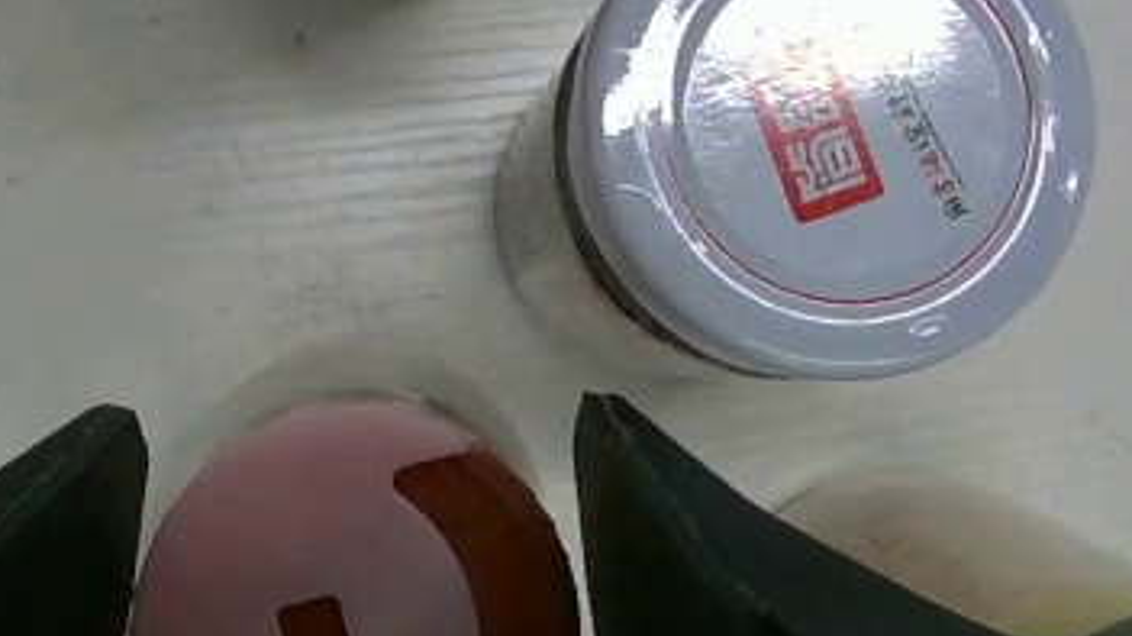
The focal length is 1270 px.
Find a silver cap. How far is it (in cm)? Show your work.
Location: (833, 111)
Opposite edges: (569, 122), (1091, 122)
Size in the image = 1091 - 569 = 522 px
True size ≈ 6.1 cm
Distance = focal length * true size / size in the image = 1270 * 6.1 / 522 = 14.8 cm
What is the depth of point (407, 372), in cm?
23.6
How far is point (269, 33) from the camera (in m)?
0.240
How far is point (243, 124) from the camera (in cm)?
23.9
